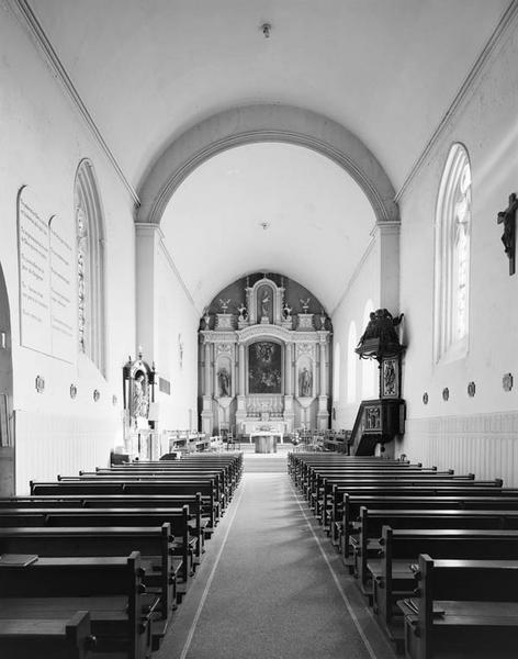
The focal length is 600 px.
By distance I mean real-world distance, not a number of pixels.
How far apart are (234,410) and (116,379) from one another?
49.1ft

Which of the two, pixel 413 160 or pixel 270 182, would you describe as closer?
pixel 413 160

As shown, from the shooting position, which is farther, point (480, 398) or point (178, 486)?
point (480, 398)

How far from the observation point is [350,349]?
21797 mm

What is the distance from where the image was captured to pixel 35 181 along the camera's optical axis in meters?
7.56

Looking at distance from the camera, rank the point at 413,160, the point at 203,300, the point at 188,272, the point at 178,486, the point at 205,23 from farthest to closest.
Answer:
1. the point at 203,300
2. the point at 188,272
3. the point at 413,160
4. the point at 205,23
5. the point at 178,486

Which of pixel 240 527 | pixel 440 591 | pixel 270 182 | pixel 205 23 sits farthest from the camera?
pixel 270 182

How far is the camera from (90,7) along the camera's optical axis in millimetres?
8148

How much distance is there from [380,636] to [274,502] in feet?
19.6

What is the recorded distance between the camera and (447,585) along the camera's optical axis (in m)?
2.76

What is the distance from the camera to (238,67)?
11.8 meters

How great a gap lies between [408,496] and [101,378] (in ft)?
22.0

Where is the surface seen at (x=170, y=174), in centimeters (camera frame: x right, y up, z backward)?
(-202, 355, -1366)

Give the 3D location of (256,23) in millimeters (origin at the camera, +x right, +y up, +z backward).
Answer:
(-47, 5219, -10203)

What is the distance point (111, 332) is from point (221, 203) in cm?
724

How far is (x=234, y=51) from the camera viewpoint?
11039 mm

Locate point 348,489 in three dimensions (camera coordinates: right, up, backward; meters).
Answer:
(0.88, -1.57, -5.88)

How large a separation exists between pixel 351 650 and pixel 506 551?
3.68 ft

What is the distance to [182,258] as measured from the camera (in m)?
18.4

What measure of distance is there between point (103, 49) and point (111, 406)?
6.12 meters

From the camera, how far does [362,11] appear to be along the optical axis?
375 inches

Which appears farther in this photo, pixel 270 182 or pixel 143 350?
pixel 270 182

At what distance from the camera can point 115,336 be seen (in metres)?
11.7
